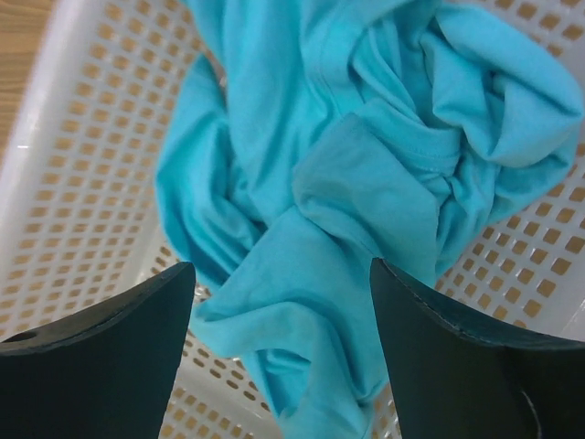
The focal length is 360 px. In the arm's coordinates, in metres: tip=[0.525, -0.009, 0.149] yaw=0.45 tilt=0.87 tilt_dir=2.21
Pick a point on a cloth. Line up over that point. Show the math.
Cloth: at (380, 128)
Where the gripper would land: (310, 251)
Error right in the picture ≈ 0.041 m
Error up in the picture ≈ 0.066 m
Picture right, in the arm's axes = (cos(yaw), sin(yaw)) = (cos(0.45), sin(0.45)) = (0.900, 0.435)
Picture up, in the arm's axes = (-sin(yaw), cos(yaw)) = (-0.435, 0.900)
Move = error right × picture right + error up × picture up = 0.041 × (0.900, 0.435) + 0.066 × (-0.435, 0.900) = (0.008, 0.077) m
Target = tip + move = (0.525, -0.009) + (0.008, 0.077) = (0.533, 0.068) m
Distance to move = √(0.008² + 0.077²) = 0.077 m
Lined up to begin with (within 0.02 m)? 0.077 ≥ 0.02, so no
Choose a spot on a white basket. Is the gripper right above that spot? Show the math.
White basket: at (82, 238)
Where the gripper would land: (310, 251)
Error right in the picture ≈ -0.145 m
Error up in the picture ≈ 0.009 m
Picture right, in the arm's axes = (cos(yaw), sin(yaw)) = (cos(0.45), sin(0.45)) = (0.900, 0.435)
Picture up, in the arm's axes = (-sin(yaw), cos(yaw)) = (-0.435, 0.900)
Move = error right × picture right + error up × picture up = -0.145 × (0.900, 0.435) + 0.009 × (-0.435, 0.900) = (-0.134, -0.055) m
Target = tip + move = (0.525, -0.009) + (-0.134, -0.055) = (0.391, -0.064) m
Distance to move = √((-0.134)² + (-0.055)²) = 0.145 m
Lined up (within 0.02 m)? 0.145 ≥ 0.02, so no
